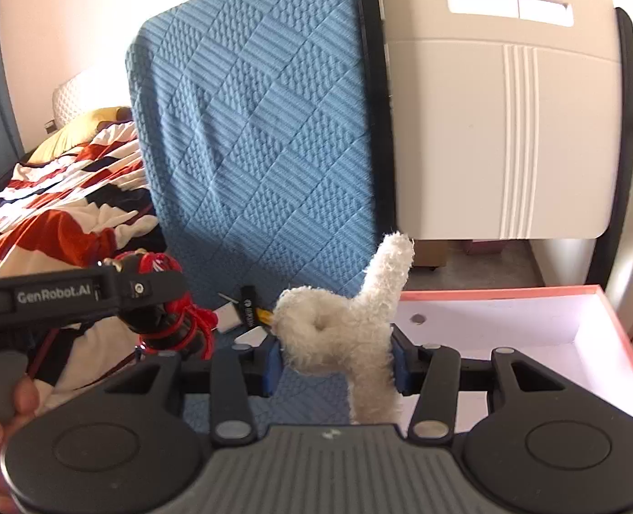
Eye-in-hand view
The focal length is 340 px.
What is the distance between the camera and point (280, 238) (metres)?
~0.449 meters.
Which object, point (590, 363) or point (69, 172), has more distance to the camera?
Point (69, 172).
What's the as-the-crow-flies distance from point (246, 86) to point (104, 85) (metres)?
~1.652 meters.
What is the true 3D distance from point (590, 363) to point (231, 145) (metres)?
~0.571 meters.
